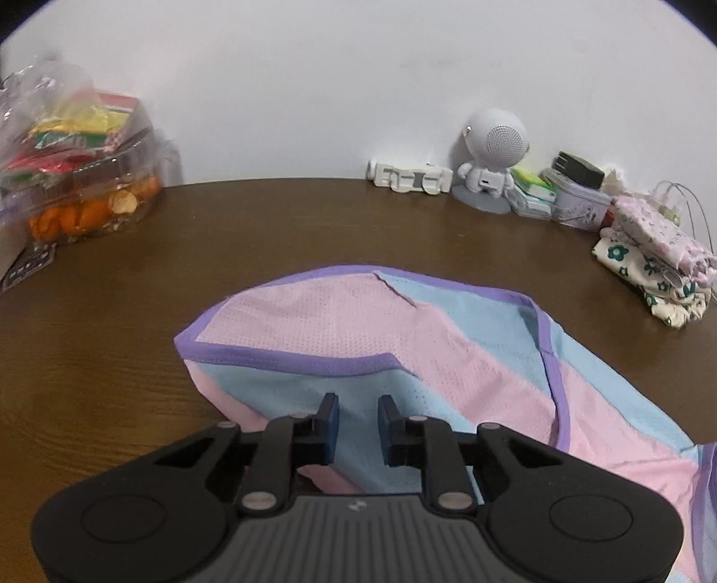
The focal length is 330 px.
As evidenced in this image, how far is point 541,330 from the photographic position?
0.222 metres

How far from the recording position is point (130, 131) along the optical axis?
0.895ft

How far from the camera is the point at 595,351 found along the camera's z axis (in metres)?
0.226

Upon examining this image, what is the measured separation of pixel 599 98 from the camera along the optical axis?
1.049 ft

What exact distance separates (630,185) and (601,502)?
64.1 cm

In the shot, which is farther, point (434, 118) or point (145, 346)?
point (434, 118)

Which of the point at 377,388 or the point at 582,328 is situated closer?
the point at 377,388

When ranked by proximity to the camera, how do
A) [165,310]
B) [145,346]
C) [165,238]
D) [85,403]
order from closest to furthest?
[85,403], [145,346], [165,310], [165,238]

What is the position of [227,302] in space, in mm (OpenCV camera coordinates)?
(-92, -14, 219)

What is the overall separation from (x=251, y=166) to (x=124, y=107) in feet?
0.653

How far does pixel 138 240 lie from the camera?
279mm

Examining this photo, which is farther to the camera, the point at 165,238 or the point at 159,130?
the point at 159,130

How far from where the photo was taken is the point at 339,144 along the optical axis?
38.9cm

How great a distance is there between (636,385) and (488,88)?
1.264 ft

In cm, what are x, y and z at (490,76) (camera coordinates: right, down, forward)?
(16.7, -32.0, 32.2)

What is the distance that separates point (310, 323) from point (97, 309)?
0.594 ft

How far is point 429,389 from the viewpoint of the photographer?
0.180 m

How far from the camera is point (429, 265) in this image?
282 mm

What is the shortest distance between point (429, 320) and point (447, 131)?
11.94 inches

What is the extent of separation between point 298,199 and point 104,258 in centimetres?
22.2

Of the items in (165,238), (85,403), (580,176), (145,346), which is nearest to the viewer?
(85,403)

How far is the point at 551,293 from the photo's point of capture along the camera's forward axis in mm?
274

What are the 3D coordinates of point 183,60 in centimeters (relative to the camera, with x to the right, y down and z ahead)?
(-22.1, -32.7, 27.5)
